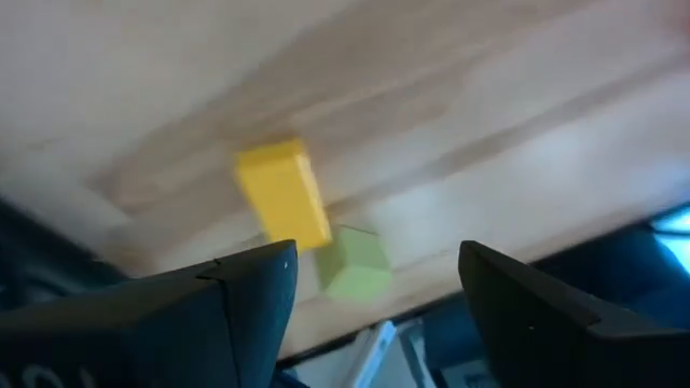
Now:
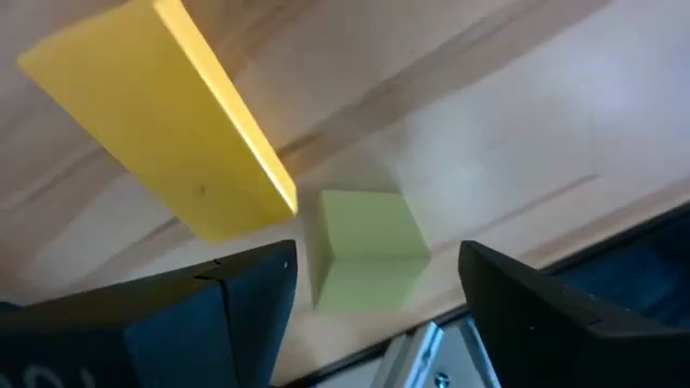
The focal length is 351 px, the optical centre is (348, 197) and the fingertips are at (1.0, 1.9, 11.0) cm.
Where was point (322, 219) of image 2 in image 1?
[340, 242]
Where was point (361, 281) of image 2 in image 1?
[360, 282]
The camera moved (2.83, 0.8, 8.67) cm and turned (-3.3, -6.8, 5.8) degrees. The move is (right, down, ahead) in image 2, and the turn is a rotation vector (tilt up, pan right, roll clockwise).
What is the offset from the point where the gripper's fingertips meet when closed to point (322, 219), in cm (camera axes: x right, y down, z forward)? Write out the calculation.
Same point in image 1: (340, 242)
Lens distortion: small
With the camera's turn undone = (340, 242) rotated by (3.3, 6.8, -5.8) degrees = (385, 220)
Disparity in x = 385 - 322 = 63 px
Pixels from centre = 385 - 348 = 37 px
Depth = (focal length · move right - pixels from centre · move ahead) / disparity = (351 · 2.83 - 37 · 8.67) / 63 = (993.33 - 320.79) / 63 = 672.54 / 63 = 10.7 cm
Right of the camera = (x - centre x) · depth / focal length = (322 - 348) · 10.7 / 351 = -0.8 cm
Down from the camera = (y - centre y) · depth / focal length = (219 - 197) · 10.7 / 351 = 0.7 cm
From the fingertips = (right, down, depth) - fingertips = (-0.8, 0.7, 10.7) - (1.0, 1.9, 11.0) = (-1.8, -1.2, -0.3) cm
Is that point where the fingertips would close? maybe
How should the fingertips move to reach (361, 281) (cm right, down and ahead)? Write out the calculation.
Same point in image 1: (360, 282)
Lens distortion: small
With the camera's turn undone = (360, 282) rotated by (3.3, 6.8, -5.8) degrees = (409, 258)
Disparity in x = 409 - 361 = 48 px
Pixels from centre = 409 - 348 = 61 px
Depth = (focal length · move right - pixels from centre · move ahead) / disparity = (351 · 2.83 - 61 · 8.67) / 48 = (993.33 - 528.87) / 48 = 464.46 / 48 = 9.7 cm
Right of the camera = (x - centre x) · depth / focal length = (361 - 348) · 9.7 / 351 = 0.4 cm
Down from the camera = (y - centre y) · depth / focal length = (281 - 197) · 9.7 / 351 = 2.3 cm
From the fingertips = (right, down, depth) - fingertips = (0.4, 2.3, 9.7) - (1.0, 1.9, 11.0) = (-0.6, 0.4, -1.3) cm
Is that point where the fingertips would close? yes
